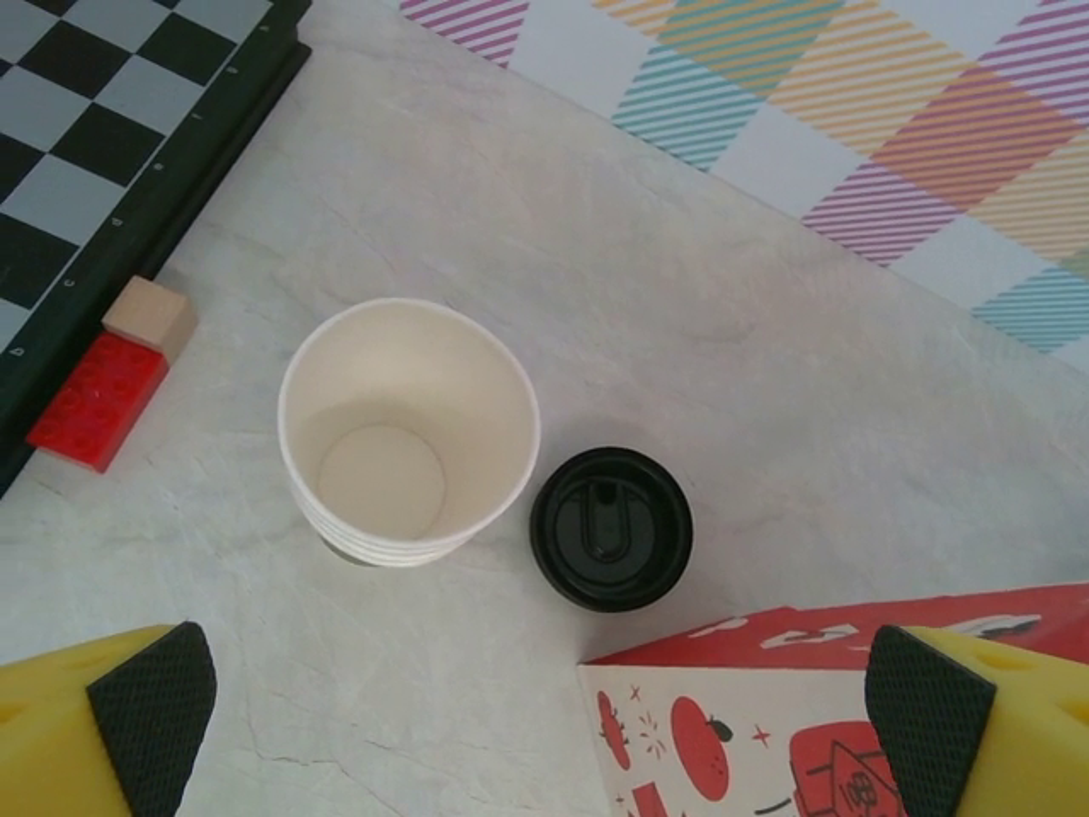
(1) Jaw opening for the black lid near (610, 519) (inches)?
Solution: Looks like 3.6 inches.
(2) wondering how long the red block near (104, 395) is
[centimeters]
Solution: That's around 6.3 centimeters.
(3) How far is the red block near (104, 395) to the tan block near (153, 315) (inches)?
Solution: 1.8 inches
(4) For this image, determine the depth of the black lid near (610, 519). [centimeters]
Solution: Roughly 38.4 centimeters from the viewpoint.
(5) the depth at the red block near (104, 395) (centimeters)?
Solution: Around 32.3 centimeters.
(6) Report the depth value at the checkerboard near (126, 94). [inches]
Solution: 14.1 inches.
